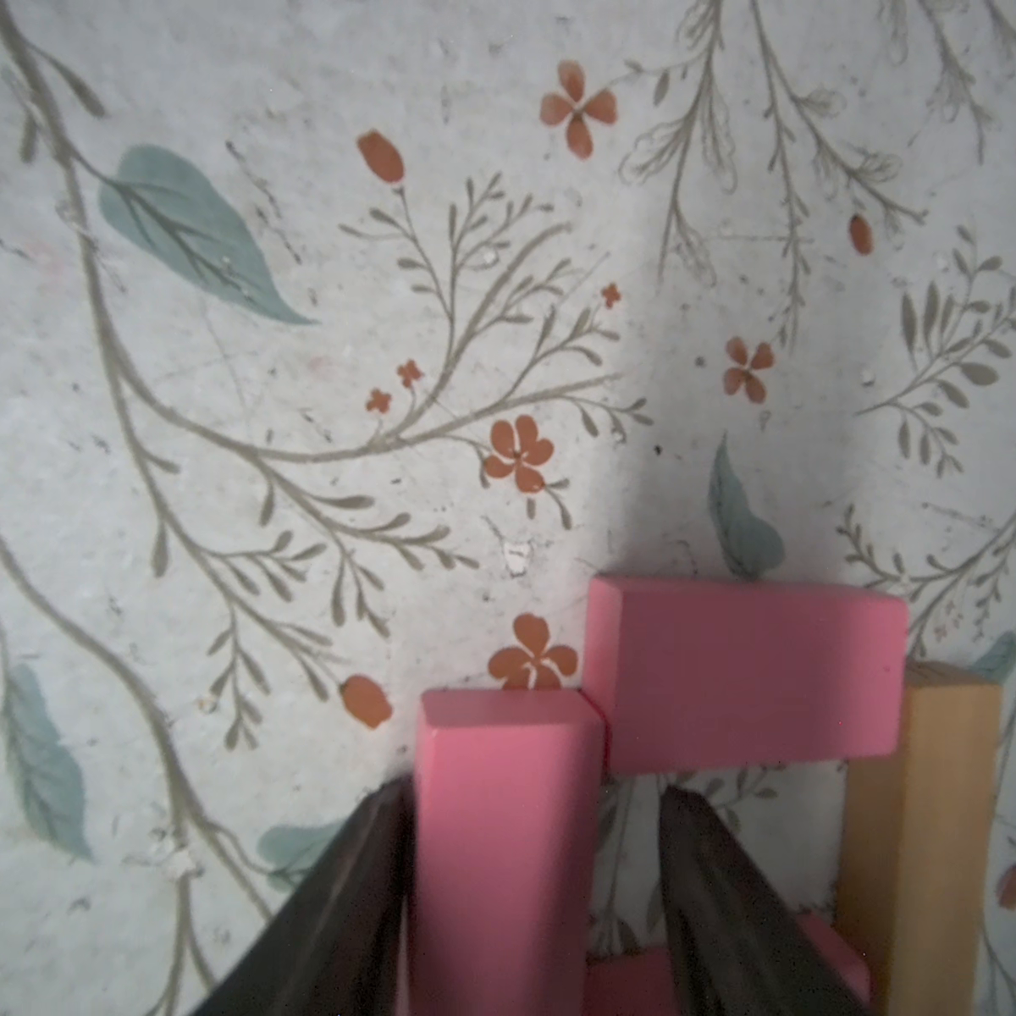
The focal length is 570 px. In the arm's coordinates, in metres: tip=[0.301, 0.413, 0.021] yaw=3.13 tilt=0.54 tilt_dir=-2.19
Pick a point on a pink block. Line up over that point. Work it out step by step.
Pink block: pixel (504, 836)
Where the gripper would land: (544, 823)
Gap right in the image ≈ -0.009 m
Gap up in the image ≈ 0.005 m, after correcting for the viewing angle (in raw pixels, the point is below the landing spot)
Image right, in the arm's axes = (cos(yaw), sin(yaw)) = (cos(3.13), sin(3.13)) = (-1.000, 0.012)
Image up, in the arm's axes = (-sin(yaw), cos(yaw)) = (-0.012, -1.000)
Move = gap right × image right + gap up × image up = -0.009 × (-1.000, 0.012) + 0.005 × (-0.012, -1.000) = (0.009, -0.005) m
Target = tip + move = (0.301, 0.413) + (0.009, -0.005) = (0.310, 0.408) m
Length of the move = √(0.009² + (-0.005)²) = 0.010 m
Lined up before the move (within 0.02 m)? 0.010 < 0.02, so yes
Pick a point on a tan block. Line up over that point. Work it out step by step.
Tan block: pixel (923, 836)
Where the gripper would land: (544, 823)
Gap right in the image ≈ 0.078 m
Gap up in the image ≈ -0.012 m
Image right, in the arm's axes = (cos(yaw), sin(yaw)) = (cos(3.13), sin(3.13)) = (-1.000, 0.012)
Image up, in the arm's axes = (-sin(yaw), cos(yaw)) = (-0.012, -1.000)
Move = gap right × image right + gap up × image up = 0.078 × (-1.000, 0.012) + (-0.012) × (-0.012, -1.000) = (-0.078, 0.013) m
Target = tip + move = (0.301, 0.413) + (-0.078, 0.013) = (0.223, 0.426) m
Length of the move = √((-0.078)² + 0.013²) = 0.079 m
Lined up before the move (within 0.02 m)? 0.079 ≥ 0.02, so no
